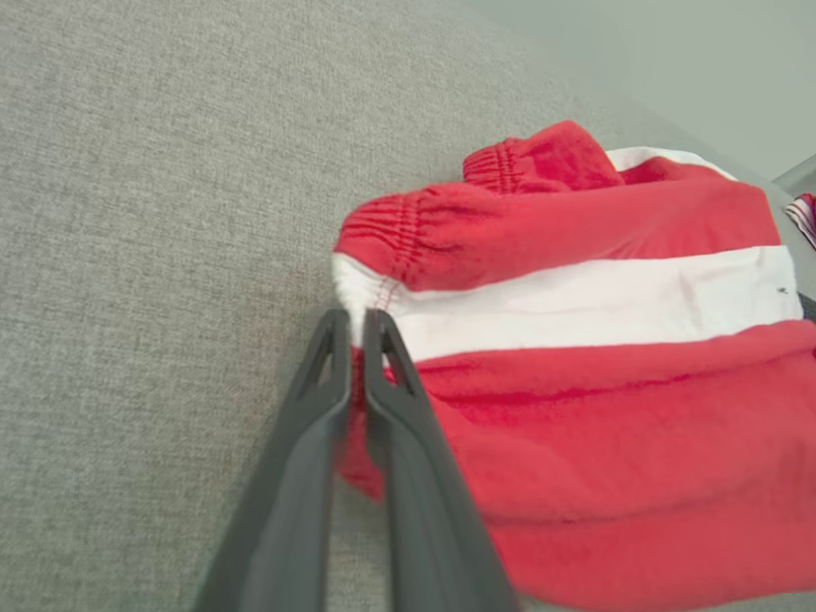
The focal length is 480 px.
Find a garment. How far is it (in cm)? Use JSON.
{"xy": [598, 373], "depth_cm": 15.5}
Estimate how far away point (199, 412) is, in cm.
12.8
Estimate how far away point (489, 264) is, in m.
0.135
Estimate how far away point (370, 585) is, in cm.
13.0
